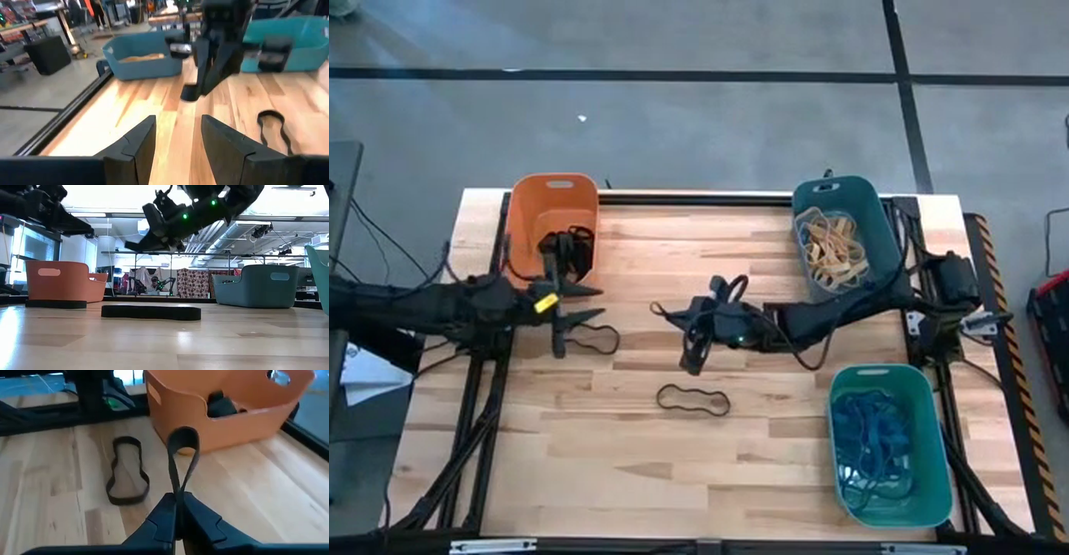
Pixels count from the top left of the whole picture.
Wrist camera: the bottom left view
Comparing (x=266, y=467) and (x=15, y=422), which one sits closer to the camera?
(x=266, y=467)

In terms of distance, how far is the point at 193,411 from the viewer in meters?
0.29

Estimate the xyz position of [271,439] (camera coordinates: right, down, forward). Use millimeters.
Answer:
(210, -45, 409)

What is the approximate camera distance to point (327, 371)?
3.47 meters

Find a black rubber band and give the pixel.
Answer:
(180,456)

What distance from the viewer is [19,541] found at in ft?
0.75

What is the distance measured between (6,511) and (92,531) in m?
0.12

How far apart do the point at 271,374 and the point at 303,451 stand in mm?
174

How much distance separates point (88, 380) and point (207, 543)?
1.294 feet

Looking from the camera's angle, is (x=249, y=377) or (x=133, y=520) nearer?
(x=133, y=520)

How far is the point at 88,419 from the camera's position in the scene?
419 millimetres

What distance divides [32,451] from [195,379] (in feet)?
1.15

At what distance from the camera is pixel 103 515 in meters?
0.26

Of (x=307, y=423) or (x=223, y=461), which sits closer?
(x=223, y=461)

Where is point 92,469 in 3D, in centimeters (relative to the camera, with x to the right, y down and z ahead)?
(-11.5, 1.1, 32.4)

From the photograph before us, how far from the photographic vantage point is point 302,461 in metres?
0.36

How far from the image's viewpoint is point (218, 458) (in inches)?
14.10

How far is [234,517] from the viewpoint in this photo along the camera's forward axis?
0.880ft
